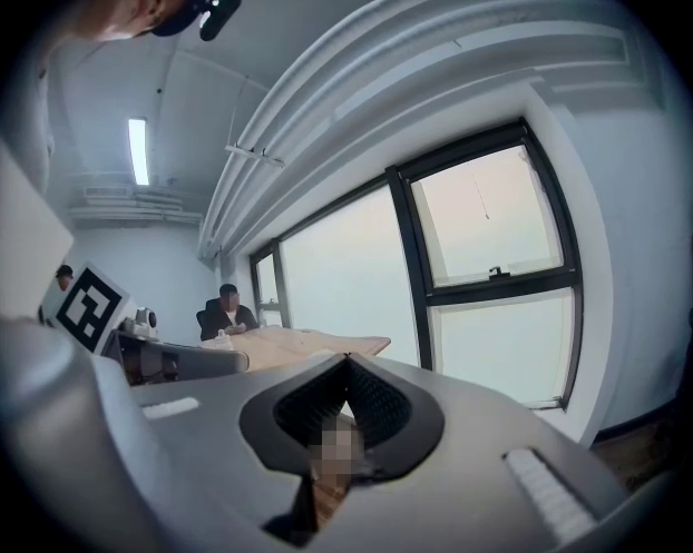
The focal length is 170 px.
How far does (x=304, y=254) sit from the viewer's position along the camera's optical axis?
1802 mm

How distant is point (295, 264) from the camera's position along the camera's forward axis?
1928 millimetres

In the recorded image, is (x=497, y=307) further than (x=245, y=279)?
No

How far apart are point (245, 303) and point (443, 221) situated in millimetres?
2829

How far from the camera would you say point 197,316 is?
149.2 cm

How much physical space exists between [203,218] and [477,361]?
4219mm

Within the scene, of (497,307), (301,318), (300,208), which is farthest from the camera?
(301,318)

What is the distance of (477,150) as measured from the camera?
26.05 inches

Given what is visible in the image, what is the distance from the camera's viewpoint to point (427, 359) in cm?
93.3

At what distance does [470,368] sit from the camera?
0.83 meters

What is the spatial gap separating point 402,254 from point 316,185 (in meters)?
0.78

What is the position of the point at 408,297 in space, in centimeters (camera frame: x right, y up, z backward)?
(41.4, -14.4, -108.6)

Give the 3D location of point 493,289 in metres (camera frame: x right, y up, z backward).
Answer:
(0.776, -0.077, -0.724)

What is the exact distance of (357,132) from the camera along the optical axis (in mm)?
844

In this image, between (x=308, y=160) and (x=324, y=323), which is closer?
(x=308, y=160)

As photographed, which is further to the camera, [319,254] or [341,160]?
[319,254]

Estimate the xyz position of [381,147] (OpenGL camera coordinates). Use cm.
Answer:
(19.8, 73.0, -79.5)

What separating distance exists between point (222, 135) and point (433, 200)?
241.1 centimetres

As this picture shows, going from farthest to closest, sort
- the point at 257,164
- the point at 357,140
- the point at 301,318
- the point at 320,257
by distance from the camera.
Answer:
the point at 301,318
the point at 320,257
the point at 257,164
the point at 357,140

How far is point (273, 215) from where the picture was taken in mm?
1530

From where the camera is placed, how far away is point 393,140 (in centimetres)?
74.5

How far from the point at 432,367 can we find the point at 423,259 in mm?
680

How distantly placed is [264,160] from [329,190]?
1.705 feet
